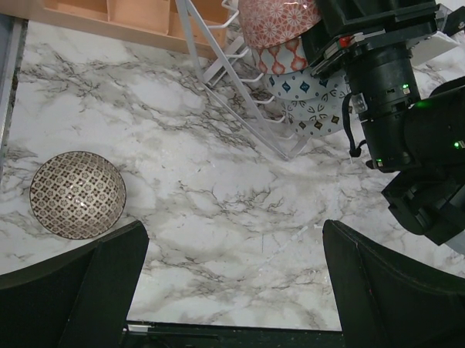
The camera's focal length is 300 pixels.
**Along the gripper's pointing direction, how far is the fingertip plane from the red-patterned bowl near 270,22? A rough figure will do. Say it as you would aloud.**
twenty-two centimetres

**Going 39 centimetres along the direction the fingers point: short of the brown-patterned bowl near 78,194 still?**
no

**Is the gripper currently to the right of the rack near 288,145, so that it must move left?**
no

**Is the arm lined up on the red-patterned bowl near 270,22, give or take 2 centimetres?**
no

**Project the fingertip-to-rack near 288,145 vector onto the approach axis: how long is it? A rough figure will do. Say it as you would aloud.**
thirty centimetres

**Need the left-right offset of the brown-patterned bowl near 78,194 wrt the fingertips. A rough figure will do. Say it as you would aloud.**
left twenty-two centimetres

